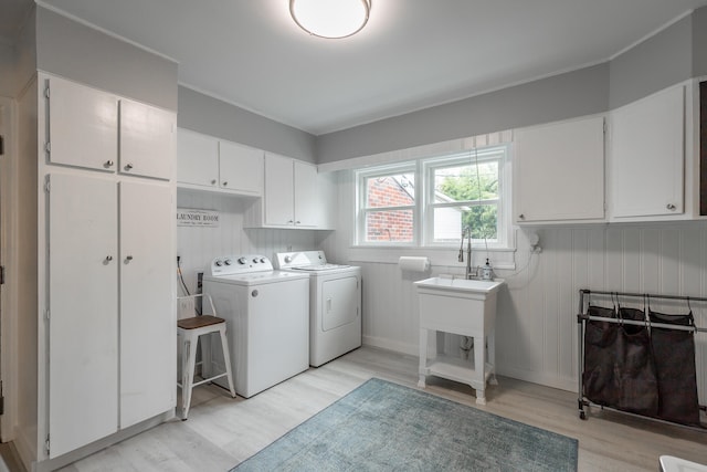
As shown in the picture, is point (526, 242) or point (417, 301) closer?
point (526, 242)

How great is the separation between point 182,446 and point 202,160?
6.76ft

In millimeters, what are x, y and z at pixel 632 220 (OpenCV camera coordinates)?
(1801, -100, 2123)

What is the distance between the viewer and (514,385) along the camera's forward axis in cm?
278

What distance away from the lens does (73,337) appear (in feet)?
5.98

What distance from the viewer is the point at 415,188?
359 centimetres

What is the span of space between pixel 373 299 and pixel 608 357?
2.15 meters

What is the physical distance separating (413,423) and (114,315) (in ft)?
6.63

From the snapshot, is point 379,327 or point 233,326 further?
point 379,327

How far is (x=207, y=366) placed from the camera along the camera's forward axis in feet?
9.48

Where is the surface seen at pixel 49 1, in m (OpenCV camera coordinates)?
(-1.61, -1.24, 1.74)

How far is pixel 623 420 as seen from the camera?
2.23 metres

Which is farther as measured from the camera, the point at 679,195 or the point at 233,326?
the point at 233,326

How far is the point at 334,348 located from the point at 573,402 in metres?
2.07

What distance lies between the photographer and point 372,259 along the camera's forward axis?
3785 millimetres

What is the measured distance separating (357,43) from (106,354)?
2.46 meters

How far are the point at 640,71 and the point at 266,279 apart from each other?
300 cm

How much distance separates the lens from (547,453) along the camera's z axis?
75.1 inches

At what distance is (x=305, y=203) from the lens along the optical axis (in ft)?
12.2

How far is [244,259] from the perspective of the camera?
10.5ft

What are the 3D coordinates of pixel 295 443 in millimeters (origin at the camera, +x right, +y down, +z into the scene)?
(-355, 1270, 2012)

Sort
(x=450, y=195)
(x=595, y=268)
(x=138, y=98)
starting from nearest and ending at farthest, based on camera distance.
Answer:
(x=138, y=98), (x=595, y=268), (x=450, y=195)

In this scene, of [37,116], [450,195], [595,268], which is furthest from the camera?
[450,195]
